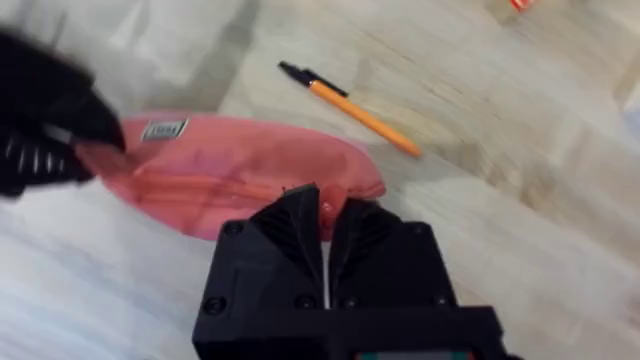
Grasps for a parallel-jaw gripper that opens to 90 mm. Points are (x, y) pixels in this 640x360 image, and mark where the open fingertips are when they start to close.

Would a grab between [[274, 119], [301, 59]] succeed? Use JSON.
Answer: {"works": false, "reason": "slips"}

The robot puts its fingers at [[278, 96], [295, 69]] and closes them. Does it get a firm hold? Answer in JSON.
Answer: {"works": false, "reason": "off_balance"}

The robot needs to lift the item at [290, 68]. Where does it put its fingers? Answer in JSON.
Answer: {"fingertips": [[351, 141], [380, 99]]}

